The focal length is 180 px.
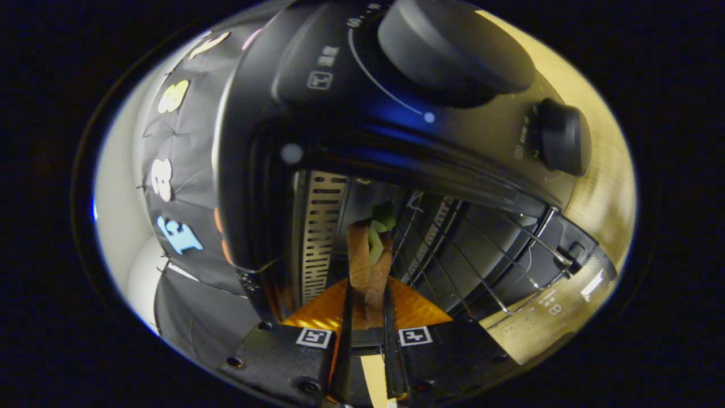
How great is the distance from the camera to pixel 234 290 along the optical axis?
61.1 centimetres

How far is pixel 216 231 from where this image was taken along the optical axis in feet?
1.852

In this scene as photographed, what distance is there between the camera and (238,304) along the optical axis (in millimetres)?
606

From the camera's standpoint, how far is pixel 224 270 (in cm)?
59.5

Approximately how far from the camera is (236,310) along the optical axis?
23.08 inches
